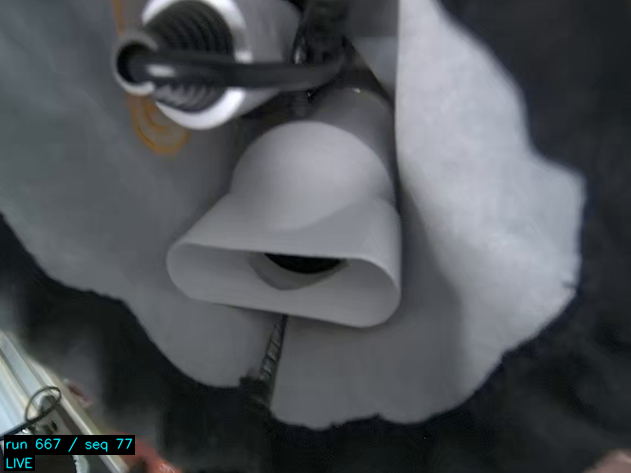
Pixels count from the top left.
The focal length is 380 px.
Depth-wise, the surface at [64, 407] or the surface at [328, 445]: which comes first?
surface at [328, 445]
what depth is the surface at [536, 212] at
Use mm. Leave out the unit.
64
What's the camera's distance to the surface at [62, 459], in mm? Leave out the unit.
320
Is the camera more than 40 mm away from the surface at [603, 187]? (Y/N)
Y
